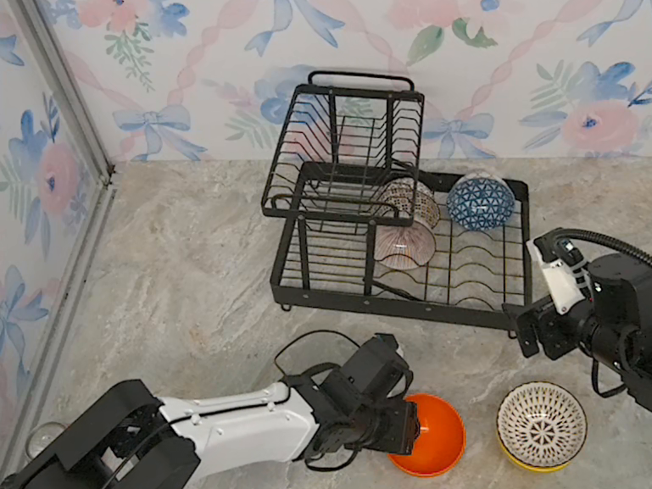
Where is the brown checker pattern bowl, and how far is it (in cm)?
(420, 206), 111.4 cm
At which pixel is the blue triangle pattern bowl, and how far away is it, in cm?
(477, 202), 113.3 cm
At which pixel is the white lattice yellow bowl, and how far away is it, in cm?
(540, 425), 86.8 cm
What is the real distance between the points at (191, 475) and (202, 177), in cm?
82.9
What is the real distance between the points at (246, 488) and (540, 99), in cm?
81.6
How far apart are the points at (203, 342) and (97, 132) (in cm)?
49.2
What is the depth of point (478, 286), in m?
1.053
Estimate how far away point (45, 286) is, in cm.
106.7
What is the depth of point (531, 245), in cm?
72.8
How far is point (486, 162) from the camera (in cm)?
124.2
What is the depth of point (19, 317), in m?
0.973
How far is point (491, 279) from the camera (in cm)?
105.7
